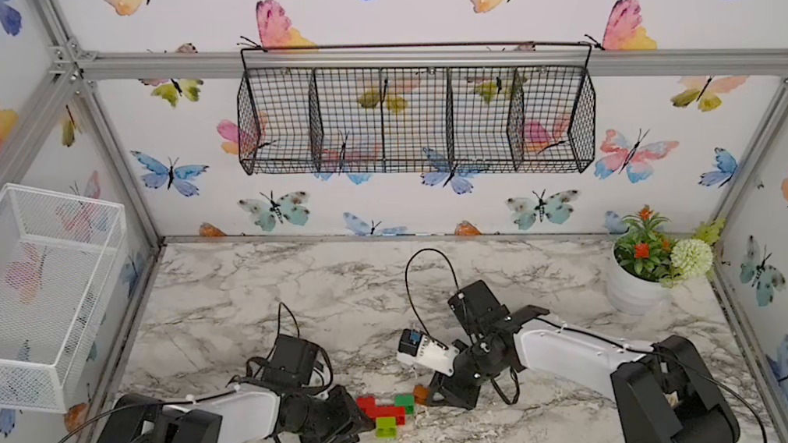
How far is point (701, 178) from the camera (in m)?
1.162
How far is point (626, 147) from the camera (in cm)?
111.2
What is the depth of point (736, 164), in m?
1.133
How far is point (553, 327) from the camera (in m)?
0.711
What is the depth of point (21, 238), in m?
0.814
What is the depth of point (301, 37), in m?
0.946
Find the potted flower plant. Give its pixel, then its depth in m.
(644, 265), 1.007 m
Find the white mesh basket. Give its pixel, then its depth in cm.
(26, 299), 88.5 cm
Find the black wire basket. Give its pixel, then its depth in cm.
(340, 106), 99.2 cm
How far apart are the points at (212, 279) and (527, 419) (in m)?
0.663
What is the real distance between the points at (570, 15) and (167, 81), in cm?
67.1
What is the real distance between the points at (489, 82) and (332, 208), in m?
0.429
